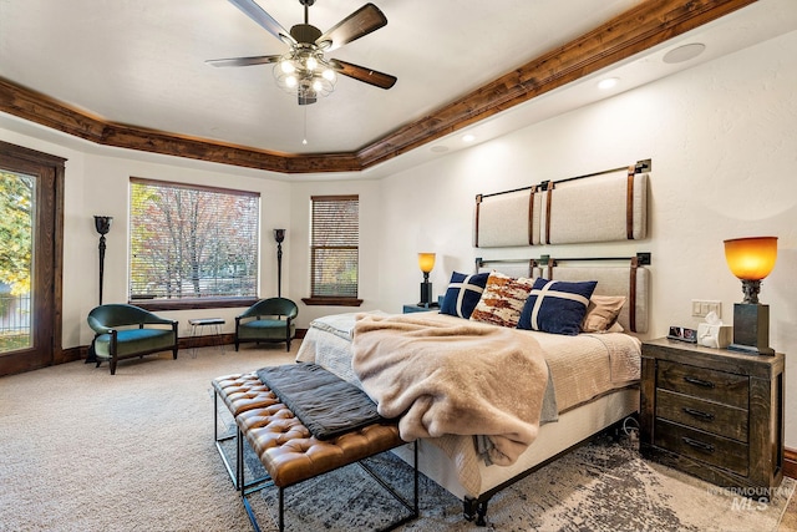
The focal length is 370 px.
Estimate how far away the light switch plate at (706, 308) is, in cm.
248.8
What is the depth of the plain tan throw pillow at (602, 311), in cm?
271.9
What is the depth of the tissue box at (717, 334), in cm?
216.2
